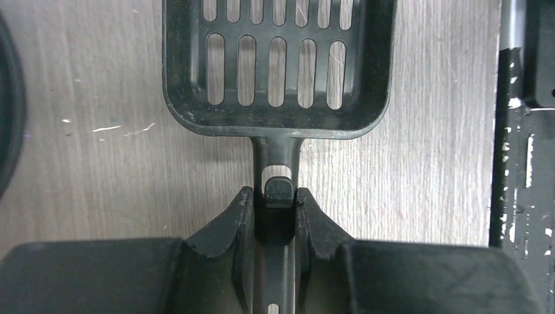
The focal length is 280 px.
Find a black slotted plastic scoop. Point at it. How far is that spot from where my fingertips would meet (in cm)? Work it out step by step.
Where the fingertips would meet: pixel (272, 192), depth ≈ 14.9 cm
Black slotted plastic scoop: pixel (278, 72), depth ≈ 14.8 cm
Ahead = object depth - fingertip depth = 14.8 - 14.9 = -0.1 cm
Right of the fingertips ≈ 0.3 cm
Down from the fingertips ≈ -6.3 cm
Distance = sqrt(ahead^2 + right^2 + down^2) = sqrt((-0.1)^2 + 0.3^2 + (-6.3)^2) = 6.3 cm
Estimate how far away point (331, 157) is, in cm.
19.4
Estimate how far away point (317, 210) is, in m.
0.11
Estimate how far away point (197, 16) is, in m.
0.14
